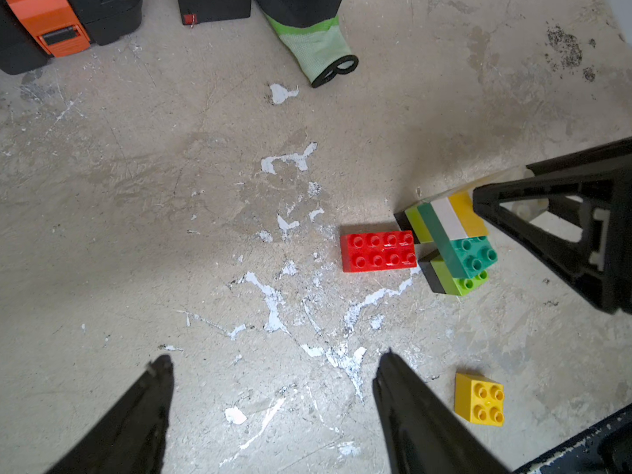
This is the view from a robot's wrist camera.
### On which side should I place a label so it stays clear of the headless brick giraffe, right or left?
Left.

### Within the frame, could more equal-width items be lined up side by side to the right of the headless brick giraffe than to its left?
No.

